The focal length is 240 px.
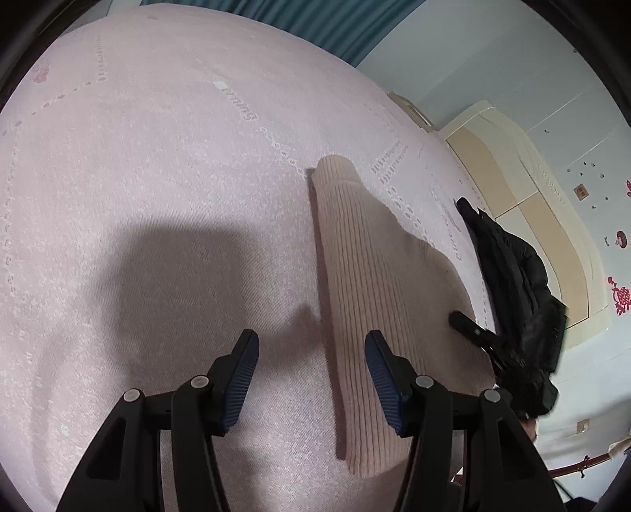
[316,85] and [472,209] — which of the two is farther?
[472,209]

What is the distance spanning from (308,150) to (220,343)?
0.263 meters

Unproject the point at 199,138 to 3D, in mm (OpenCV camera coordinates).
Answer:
(-115, -138, 201)

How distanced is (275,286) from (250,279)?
20 millimetres

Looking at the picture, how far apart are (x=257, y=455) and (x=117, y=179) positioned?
227 millimetres

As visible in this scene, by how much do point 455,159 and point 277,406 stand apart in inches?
66.80

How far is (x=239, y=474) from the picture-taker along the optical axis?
107mm

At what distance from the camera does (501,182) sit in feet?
3.420

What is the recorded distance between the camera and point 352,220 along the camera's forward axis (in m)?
0.207

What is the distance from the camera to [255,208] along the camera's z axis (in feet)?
0.649

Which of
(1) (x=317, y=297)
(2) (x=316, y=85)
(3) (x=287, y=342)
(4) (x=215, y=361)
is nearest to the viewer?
(4) (x=215, y=361)

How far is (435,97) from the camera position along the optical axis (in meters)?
1.505

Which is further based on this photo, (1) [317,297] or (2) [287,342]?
(1) [317,297]

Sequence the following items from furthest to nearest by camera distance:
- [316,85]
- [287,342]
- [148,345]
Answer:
[316,85], [287,342], [148,345]

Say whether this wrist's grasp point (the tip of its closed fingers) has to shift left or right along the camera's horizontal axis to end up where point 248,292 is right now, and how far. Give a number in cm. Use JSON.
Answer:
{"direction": "left", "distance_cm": 4.4}

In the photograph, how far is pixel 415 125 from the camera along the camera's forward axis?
96.9cm

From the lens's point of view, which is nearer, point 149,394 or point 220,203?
point 149,394

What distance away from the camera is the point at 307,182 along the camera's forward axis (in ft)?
0.843

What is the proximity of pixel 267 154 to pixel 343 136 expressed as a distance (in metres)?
0.209

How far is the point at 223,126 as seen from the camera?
227mm

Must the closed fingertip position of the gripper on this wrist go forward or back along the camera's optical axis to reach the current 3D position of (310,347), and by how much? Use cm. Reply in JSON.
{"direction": "forward", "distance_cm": 4.2}

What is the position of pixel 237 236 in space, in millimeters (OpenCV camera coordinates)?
(-57, -28, 177)

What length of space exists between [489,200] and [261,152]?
1448mm

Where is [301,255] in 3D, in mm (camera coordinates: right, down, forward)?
(-9, -16, 206)

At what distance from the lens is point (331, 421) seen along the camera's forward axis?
15.5 cm

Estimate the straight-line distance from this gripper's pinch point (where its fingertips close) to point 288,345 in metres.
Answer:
0.040

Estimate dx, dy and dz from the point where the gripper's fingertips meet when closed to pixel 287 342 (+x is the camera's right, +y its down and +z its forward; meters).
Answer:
(-0.017, 0.013, 0.034)
